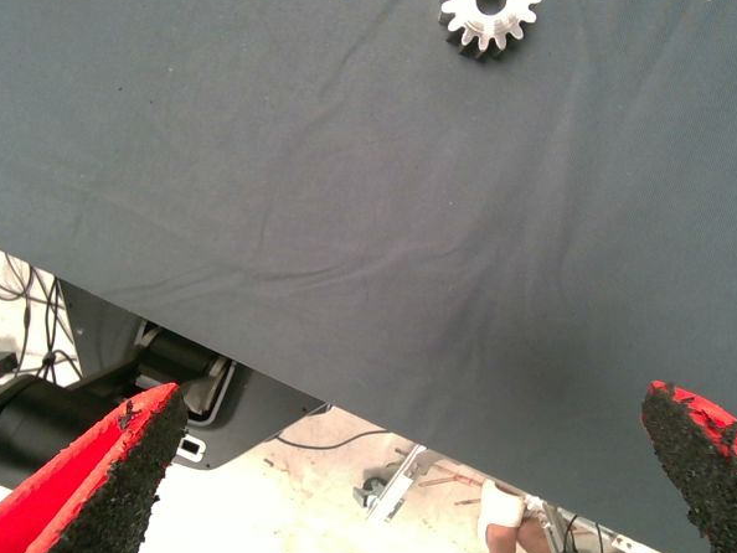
How much distance lies between the point at [374, 473] and the point at [398, 425], point to point (cm)? Looks like 101.5 cm.
How much distance lies between the point at [628, 48] and the point at [712, 11], point to point (cm)? Looks like 4.7 cm.
How much distance lies between the point at [376, 6] and the point at [67, 123], point to point (cm)? Looks like 20.5 cm.
